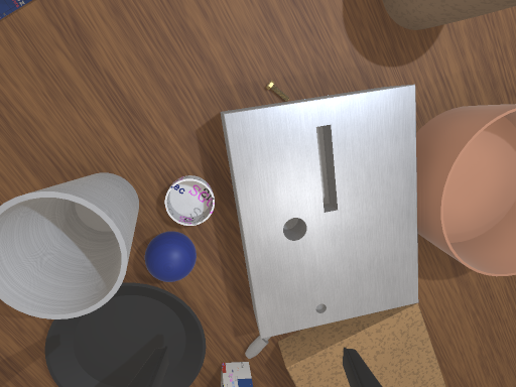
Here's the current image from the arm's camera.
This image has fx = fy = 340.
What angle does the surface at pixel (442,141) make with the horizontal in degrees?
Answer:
88 deg
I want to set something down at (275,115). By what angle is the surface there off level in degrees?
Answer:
0 deg
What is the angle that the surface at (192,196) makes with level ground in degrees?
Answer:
0 deg
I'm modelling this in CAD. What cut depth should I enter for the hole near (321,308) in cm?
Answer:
0.5 centimeters
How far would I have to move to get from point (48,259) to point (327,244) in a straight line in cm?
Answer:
19.2 centimeters
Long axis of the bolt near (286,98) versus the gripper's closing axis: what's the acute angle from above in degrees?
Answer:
37 deg
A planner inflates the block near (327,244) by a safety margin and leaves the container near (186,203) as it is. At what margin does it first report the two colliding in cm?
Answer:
1.7 centimeters
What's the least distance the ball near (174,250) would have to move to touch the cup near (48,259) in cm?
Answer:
1.6 centimeters
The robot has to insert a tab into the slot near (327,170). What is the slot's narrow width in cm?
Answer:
1.1 centimeters
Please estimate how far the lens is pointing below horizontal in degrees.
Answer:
73 deg
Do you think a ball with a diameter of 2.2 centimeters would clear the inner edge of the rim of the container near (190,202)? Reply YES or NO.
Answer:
YES
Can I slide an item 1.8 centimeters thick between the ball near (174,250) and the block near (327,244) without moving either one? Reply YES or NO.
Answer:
YES
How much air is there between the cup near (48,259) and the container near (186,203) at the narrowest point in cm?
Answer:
2.0 centimeters
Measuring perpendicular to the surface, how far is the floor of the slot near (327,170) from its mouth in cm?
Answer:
1.8 centimeters
